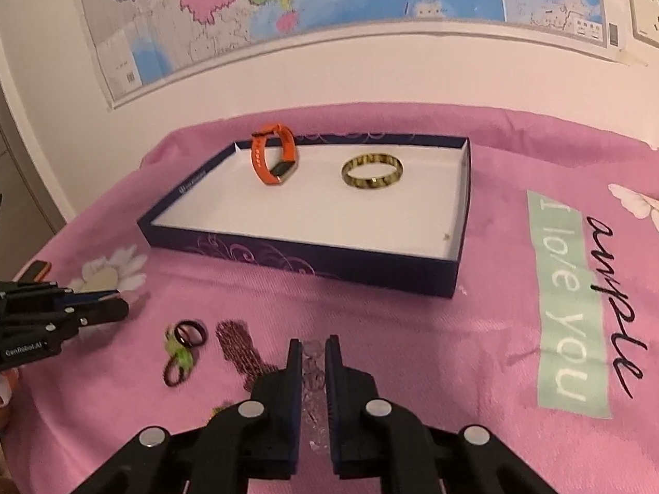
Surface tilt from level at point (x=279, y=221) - 1 degree
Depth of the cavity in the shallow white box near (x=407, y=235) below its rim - 29mm
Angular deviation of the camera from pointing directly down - 51 degrees
